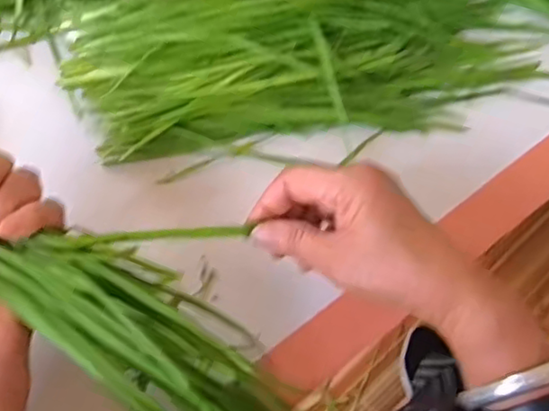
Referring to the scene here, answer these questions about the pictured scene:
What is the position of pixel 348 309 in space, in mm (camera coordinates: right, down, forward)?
(46, 65, 406)

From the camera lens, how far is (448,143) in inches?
18.40

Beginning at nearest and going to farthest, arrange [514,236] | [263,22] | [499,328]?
[499,328], [263,22], [514,236]

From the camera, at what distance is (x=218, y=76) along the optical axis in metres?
0.45

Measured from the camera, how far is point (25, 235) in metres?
0.33

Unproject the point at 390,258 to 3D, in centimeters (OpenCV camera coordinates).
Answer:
(5.9, 2.7, 33.2)

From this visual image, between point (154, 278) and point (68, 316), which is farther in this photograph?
point (154, 278)

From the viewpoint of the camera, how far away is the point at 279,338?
15.65 inches

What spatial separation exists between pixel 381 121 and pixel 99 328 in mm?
254

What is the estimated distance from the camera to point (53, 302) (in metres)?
0.33

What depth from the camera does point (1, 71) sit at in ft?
1.57

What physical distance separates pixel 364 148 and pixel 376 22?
0.10 m

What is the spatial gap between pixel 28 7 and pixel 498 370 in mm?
426

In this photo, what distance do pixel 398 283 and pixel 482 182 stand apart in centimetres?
16.1

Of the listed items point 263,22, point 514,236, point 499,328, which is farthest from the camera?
point 514,236

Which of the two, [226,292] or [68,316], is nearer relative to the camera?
[68,316]

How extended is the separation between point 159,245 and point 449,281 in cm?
18.5

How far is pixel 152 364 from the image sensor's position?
1.086 ft

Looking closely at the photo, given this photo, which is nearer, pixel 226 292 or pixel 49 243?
pixel 49 243

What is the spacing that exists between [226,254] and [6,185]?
0.477ft

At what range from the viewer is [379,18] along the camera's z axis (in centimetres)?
48.8

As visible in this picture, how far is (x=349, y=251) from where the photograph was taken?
33.7 cm

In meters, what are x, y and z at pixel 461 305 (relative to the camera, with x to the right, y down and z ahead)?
(0.091, 0.049, 0.321)
